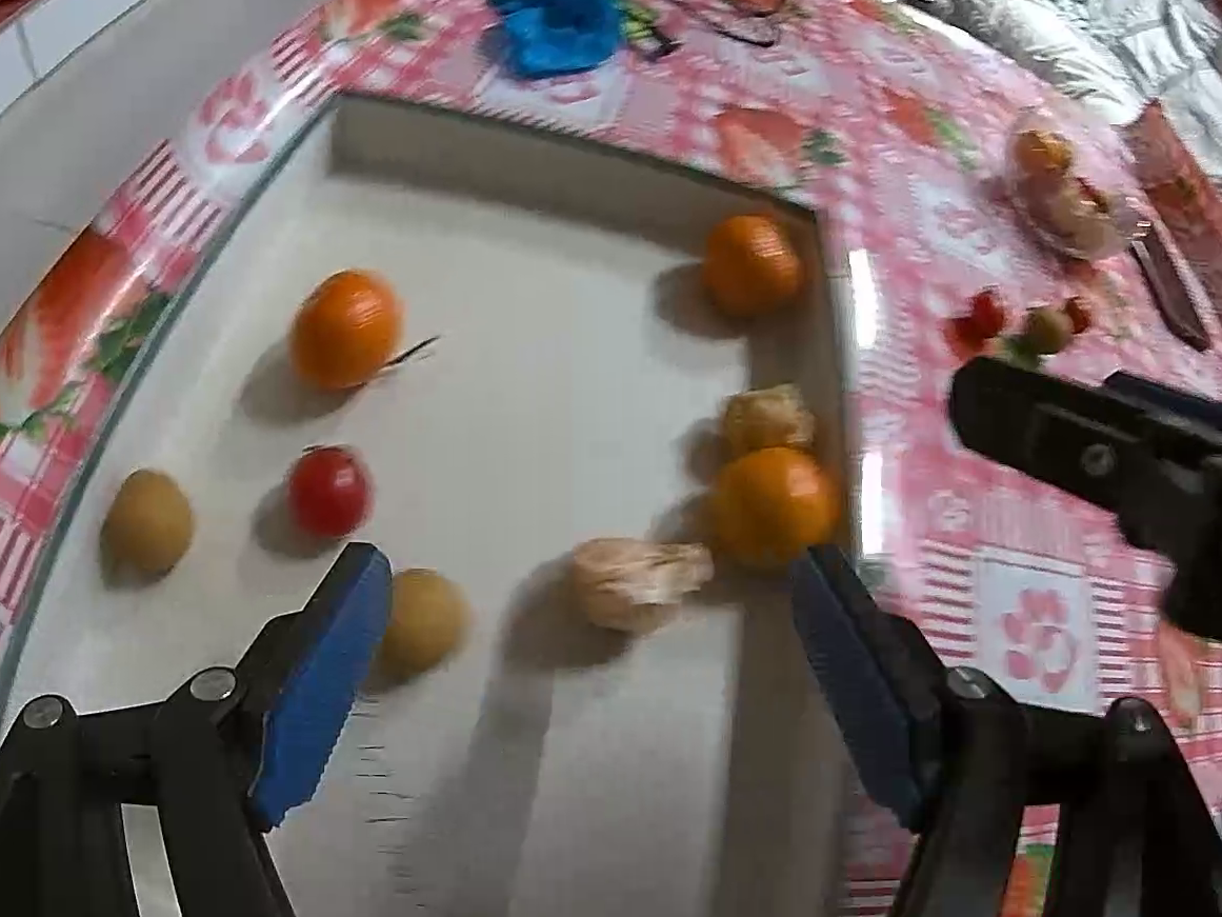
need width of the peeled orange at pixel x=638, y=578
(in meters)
about 0.030 meters

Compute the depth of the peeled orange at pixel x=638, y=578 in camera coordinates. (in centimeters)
about 15.0 centimeters

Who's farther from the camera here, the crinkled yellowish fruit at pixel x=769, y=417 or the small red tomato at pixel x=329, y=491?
the crinkled yellowish fruit

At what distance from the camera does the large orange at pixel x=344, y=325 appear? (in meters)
about 0.170 meters

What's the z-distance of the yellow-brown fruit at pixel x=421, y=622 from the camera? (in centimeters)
about 13.7 centimeters

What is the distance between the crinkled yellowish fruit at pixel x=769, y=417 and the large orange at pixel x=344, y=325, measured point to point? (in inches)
about 5.0 inches

